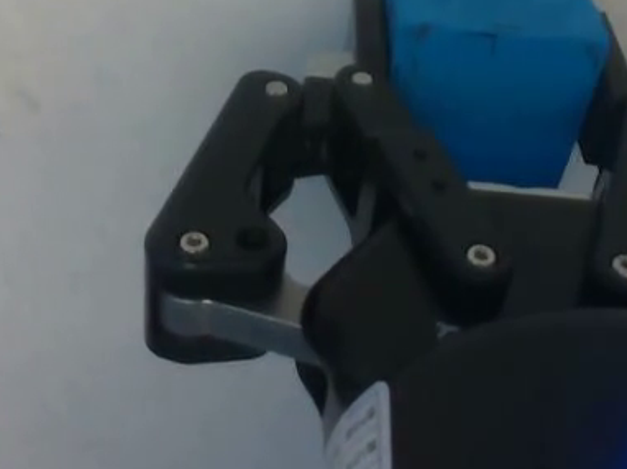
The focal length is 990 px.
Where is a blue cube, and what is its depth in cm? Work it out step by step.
Pixel: (491, 45)
Endpoints: (389, 48), (601, 71)
Size in the image = √((601 − 389)² + (71 − 48)²) = 213 px
Actual size ≈ 4.6 cm
Depth = focal length × actual size / size in the image = 990 × 4.6 / 213 = 21.4 cm
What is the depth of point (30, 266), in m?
0.34
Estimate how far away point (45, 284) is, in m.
0.35
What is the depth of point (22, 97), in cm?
30.1
